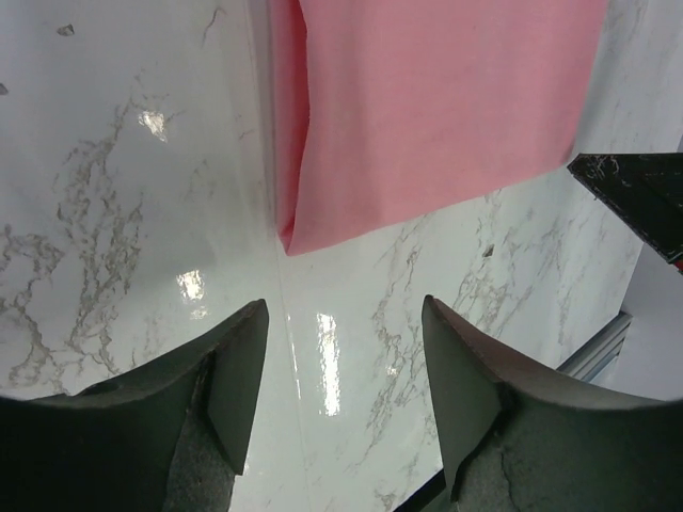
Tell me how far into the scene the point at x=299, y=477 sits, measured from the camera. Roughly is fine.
Approximately 10 inches.
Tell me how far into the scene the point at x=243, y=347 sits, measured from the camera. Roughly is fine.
Approximately 4 inches.
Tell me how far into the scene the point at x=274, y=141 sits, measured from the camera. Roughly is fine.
Approximately 6 inches.
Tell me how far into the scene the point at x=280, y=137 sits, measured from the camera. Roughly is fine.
Approximately 6 inches.
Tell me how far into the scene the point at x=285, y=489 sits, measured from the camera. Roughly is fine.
Approximately 10 inches.
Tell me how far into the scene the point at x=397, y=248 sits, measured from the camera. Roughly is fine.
Approximately 9 inches.
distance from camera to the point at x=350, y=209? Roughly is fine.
Approximately 7 inches.
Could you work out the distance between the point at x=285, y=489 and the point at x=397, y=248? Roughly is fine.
Approximately 6 inches.
